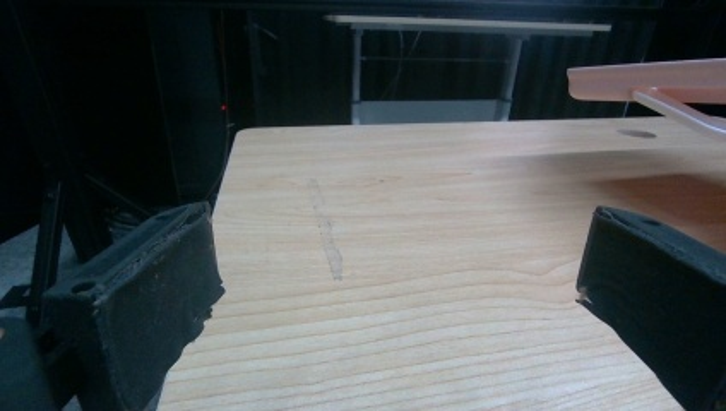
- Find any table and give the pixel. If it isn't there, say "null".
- <446, 283>
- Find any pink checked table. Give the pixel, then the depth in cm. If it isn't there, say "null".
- null
